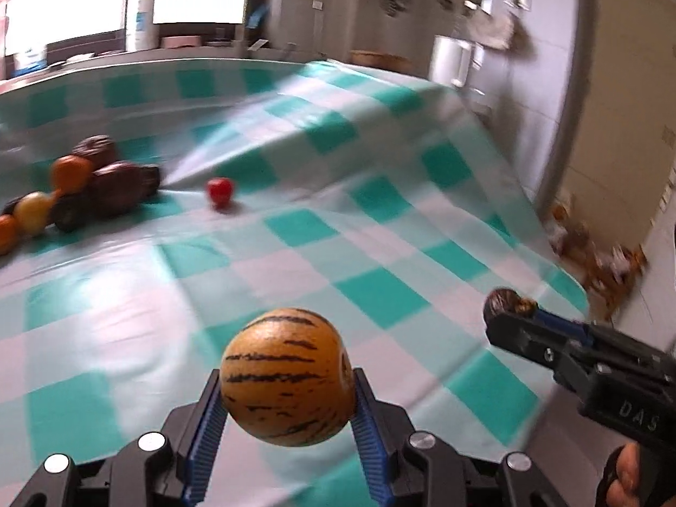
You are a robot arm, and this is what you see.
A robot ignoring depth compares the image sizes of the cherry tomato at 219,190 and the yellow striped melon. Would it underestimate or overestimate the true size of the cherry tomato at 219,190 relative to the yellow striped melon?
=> underestimate
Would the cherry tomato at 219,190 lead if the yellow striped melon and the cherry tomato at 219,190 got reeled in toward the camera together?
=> no
